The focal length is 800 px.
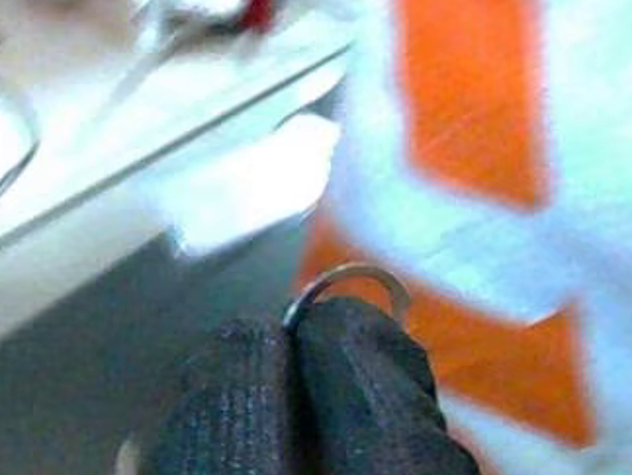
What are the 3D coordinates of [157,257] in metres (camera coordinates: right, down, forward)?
(-0.068, 0.008, 0.334)

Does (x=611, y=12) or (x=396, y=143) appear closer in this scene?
(x=611, y=12)

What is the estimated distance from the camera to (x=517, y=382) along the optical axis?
0.679ft

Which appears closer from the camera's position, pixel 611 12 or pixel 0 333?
pixel 611 12

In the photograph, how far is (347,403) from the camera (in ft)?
0.242

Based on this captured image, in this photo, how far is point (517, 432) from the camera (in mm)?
214

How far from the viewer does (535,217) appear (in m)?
0.186

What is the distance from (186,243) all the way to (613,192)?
0.675ft

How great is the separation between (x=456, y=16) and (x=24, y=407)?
19.8cm

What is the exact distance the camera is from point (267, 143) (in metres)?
0.395

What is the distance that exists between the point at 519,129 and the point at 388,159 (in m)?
0.043

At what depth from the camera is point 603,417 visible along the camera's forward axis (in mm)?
195

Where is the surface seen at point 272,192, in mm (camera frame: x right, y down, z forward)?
(-21, -21, 371)

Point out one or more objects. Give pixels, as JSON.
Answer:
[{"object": "thin key ring", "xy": [345, 284]}]

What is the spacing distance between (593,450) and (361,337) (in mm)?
139

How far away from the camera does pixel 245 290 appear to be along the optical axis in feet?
1.078

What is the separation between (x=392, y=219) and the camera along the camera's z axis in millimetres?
221

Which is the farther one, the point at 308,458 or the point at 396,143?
the point at 396,143
